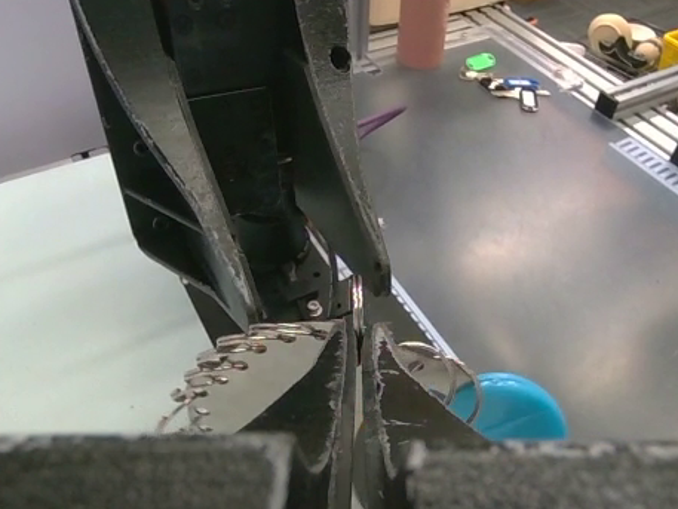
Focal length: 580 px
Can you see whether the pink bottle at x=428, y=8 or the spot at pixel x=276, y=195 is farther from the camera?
I think the pink bottle at x=428, y=8.
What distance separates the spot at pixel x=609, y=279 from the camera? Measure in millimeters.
Looks like 519 mm.
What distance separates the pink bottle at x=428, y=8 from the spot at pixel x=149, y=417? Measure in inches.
Just about 22.8 in.
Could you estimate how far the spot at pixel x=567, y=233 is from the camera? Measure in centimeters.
Maybe 56.2 cm.
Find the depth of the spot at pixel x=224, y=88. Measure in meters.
0.215 m.
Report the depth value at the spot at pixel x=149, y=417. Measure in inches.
Estimated at 17.2 in.
